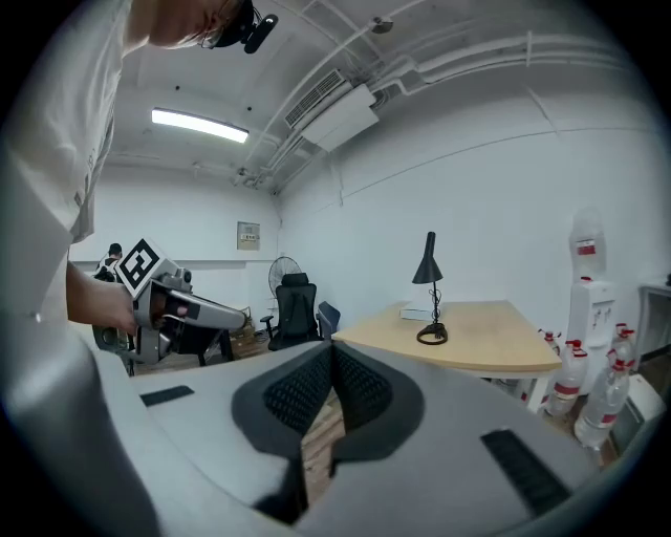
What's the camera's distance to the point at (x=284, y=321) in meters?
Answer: 1.62
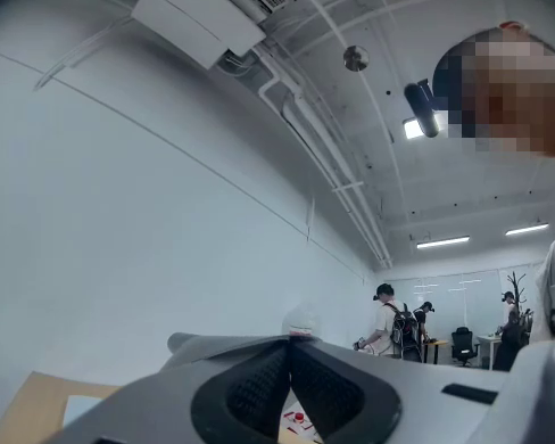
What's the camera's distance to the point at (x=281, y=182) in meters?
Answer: 1.89
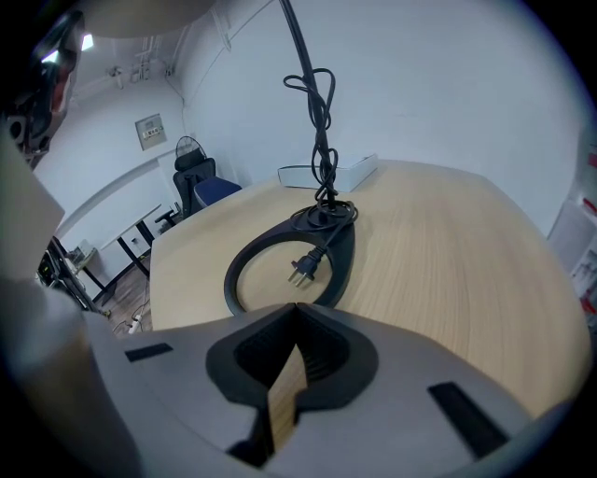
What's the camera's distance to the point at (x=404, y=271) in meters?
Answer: 0.13
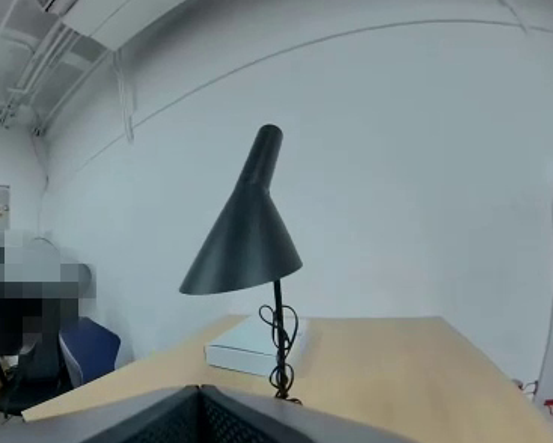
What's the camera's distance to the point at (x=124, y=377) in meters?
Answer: 0.41
